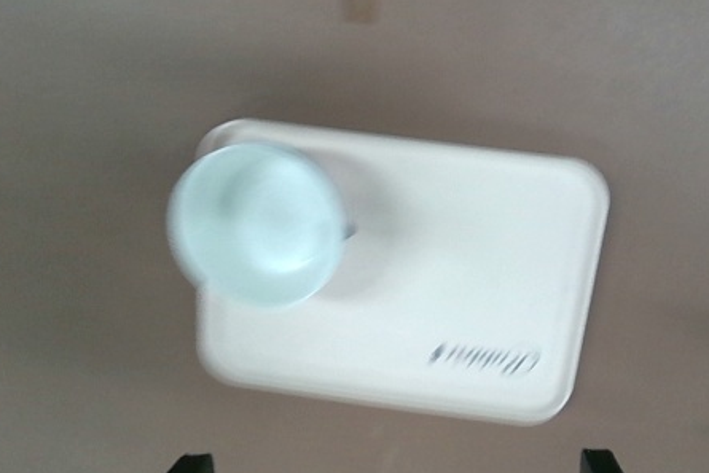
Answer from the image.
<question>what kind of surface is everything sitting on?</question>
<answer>A plain, flat brownish-grey surface.</answer>
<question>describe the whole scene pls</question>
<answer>A blurry, top-down view shows a white rounded rectangular tray or lid with dark script-like lettering near one corner. A pale blue-green round cup or bowl overlaps its left side. Two dark tips, likely the gripper's, poke in at the bottom edge over a plain brownish-grey surface.</answer>
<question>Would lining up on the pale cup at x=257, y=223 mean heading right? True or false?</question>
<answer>false</answer>
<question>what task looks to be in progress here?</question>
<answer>Possibly placing or picking up a cup</answer>
